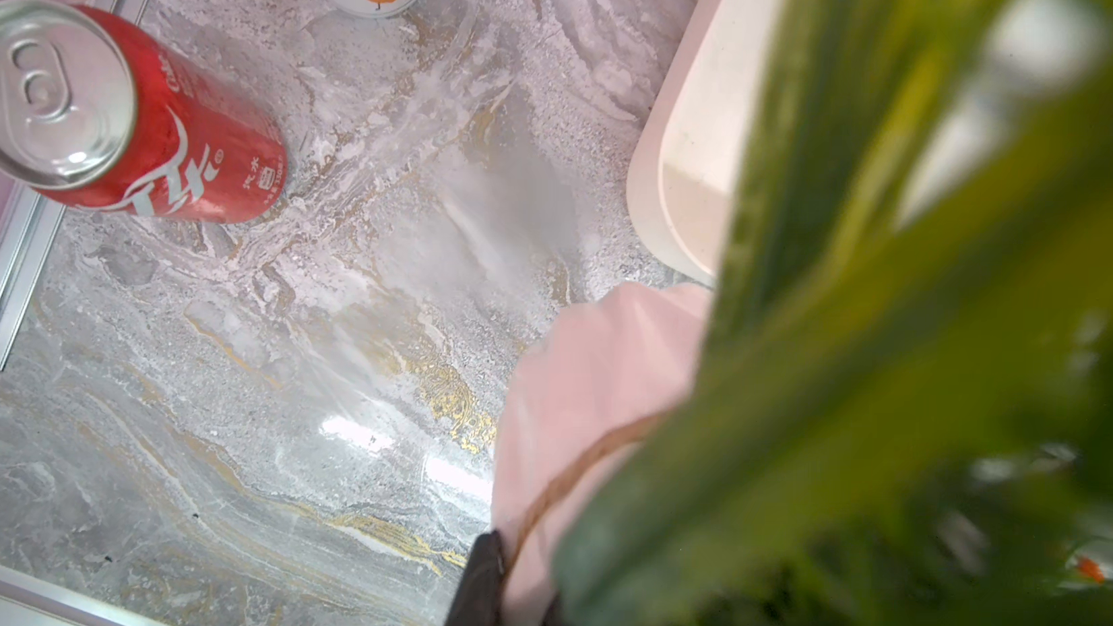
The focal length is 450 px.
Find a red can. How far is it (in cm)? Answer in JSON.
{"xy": [89, 110], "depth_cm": 14.5}
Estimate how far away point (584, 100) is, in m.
0.272
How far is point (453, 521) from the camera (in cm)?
28.8
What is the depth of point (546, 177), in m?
0.274
